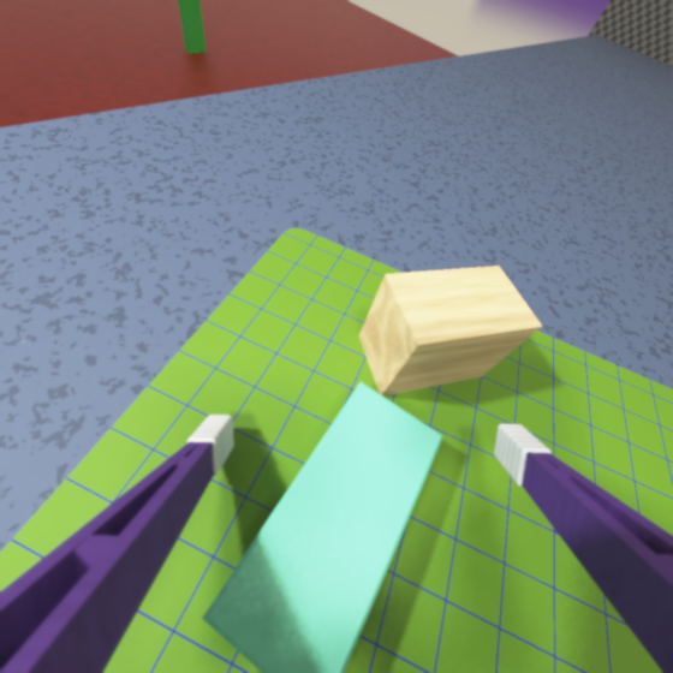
Query: which one closer to camera, the point at (582, 249) or the block at (328, 542)? Reply in plain English.
Result: For the point at (582, 249) versus the block at (328, 542), closer to the camera is the block at (328, 542).
Query: Of the point at (462, 256) and the point at (501, 405), which has the smaller depth? Reply in plain English.
Result: Measured from the camera, the closer of the point at (462, 256) and the point at (501, 405) is the point at (501, 405).
Query: i need the depth for the point at (108, 274)
I need it in cm. Reply in plain English.
Result: The photo places the point at (108, 274) at a depth of 15.1 centimeters.
